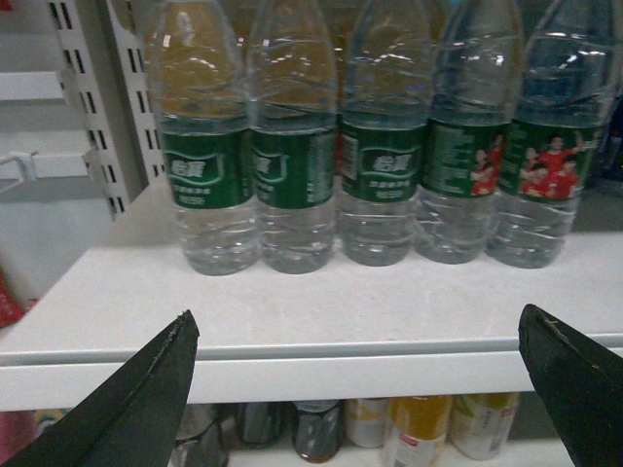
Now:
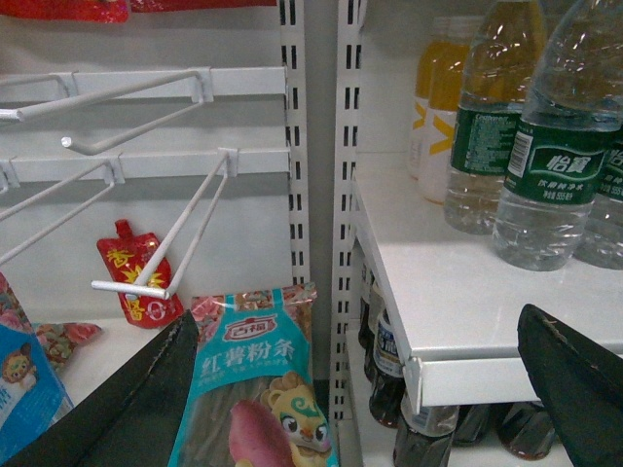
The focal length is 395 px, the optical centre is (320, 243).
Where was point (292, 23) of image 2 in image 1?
[69, 28]
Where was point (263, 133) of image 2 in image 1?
[63, 137]
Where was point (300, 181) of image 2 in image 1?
[116, 184]
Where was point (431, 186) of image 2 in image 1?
hidden
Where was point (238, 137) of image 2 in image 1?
[36, 141]
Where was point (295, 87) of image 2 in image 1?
[88, 91]
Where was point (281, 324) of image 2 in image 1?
hidden
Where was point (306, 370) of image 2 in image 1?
hidden
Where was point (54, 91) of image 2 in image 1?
out of view
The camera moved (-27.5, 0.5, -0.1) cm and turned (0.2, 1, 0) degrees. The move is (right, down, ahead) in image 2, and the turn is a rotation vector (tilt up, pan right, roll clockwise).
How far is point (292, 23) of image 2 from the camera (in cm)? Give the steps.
Match in image 1: (69, 28)
Lens distortion: small
Without the rotation = (69, 28) rotated by (-0.2, -1, 0) degrees = (60, 27)
Parallax in x = 60 - 292 = -232 px
Pixels from centre = 60 - 320 = -260 px
Depth = (focal length · move right - pixels from centre · move ahead) / parallax = (395 · (-27.5) - (-260) · (-0.1)) / (-232) = (-10862.5 - 26) / (-232) = -10888.5 / (-232) = 46.9 cm
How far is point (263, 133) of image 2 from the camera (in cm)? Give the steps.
Match in image 1: (63, 137)
Lens distortion: small
Without the rotation = (63, 137) rotated by (-0.2, -1, 0) degrees = (53, 137)
Parallax in x = 53 - 263 = -210 px
Pixels from centre = 53 - 320 = -267 px
Depth = (focal length · move right - pixels from centre · move ahead) / parallax = (395 · (-27.5) - (-267) · (-0.1)) / (-210) = (-10862.5 - 26.7) / (-210) = -10889.2 / (-210) = 51.9 cm
